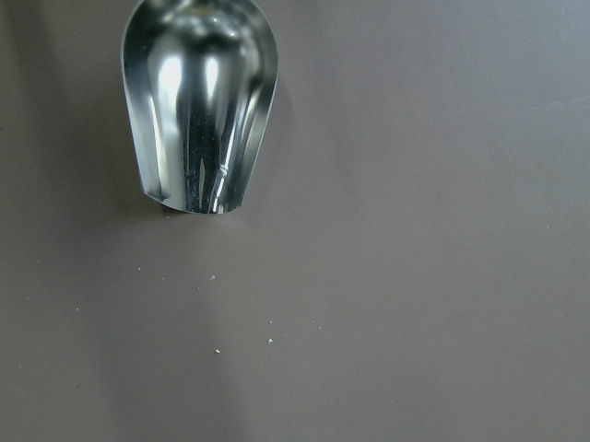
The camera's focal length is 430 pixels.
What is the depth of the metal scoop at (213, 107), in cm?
27.5
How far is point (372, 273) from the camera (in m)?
0.31
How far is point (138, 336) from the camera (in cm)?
31.3
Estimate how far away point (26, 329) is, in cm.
31.1
